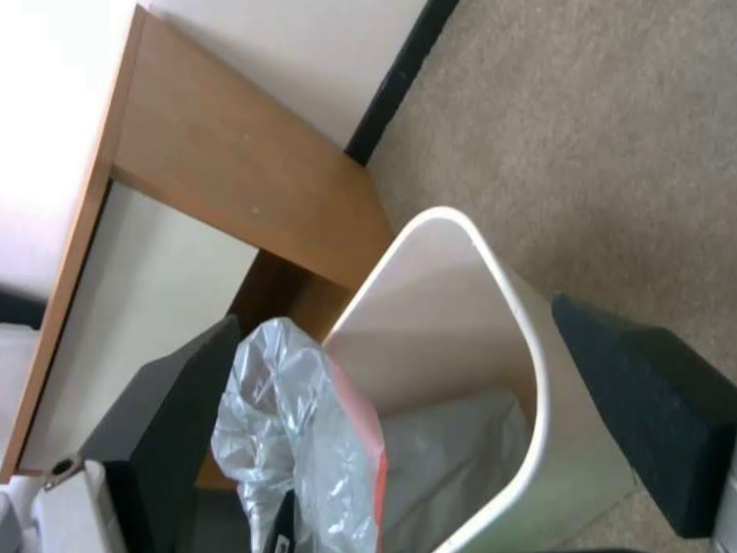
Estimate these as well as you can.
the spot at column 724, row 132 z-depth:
38.3 cm
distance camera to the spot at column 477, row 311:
33.5 cm
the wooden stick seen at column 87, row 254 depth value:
not in view
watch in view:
no
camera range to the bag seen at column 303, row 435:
28.1 cm
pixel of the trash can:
column 461, row 307
